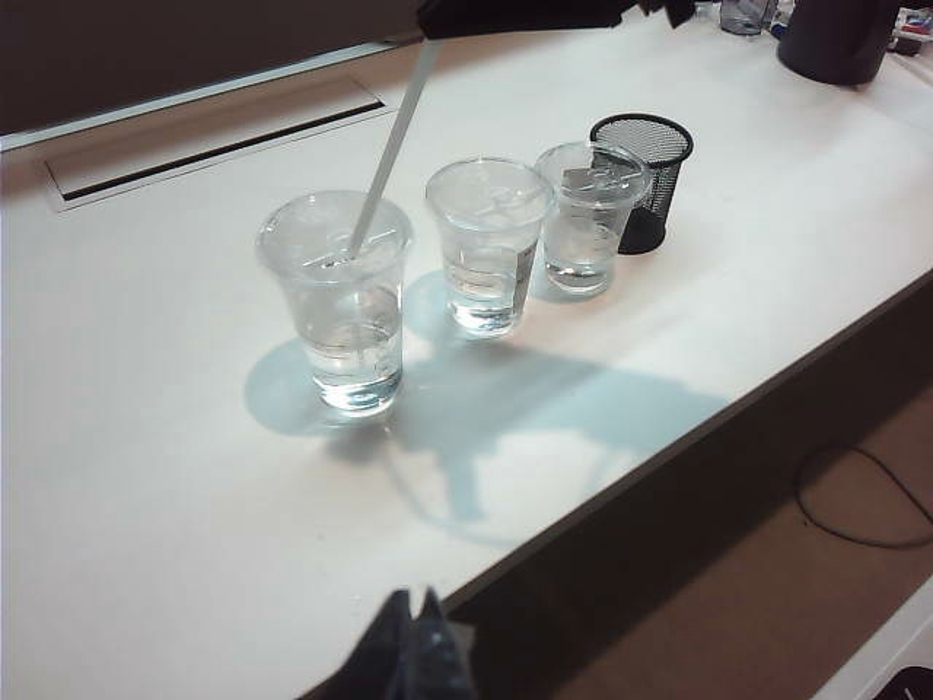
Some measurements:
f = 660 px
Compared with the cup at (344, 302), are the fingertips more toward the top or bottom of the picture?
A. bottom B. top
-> A
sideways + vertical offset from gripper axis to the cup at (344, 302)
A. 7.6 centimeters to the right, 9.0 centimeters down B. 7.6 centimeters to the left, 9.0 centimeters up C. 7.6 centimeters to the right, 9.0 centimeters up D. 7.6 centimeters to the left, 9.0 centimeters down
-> D
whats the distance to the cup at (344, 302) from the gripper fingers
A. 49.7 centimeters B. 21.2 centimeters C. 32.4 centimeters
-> C
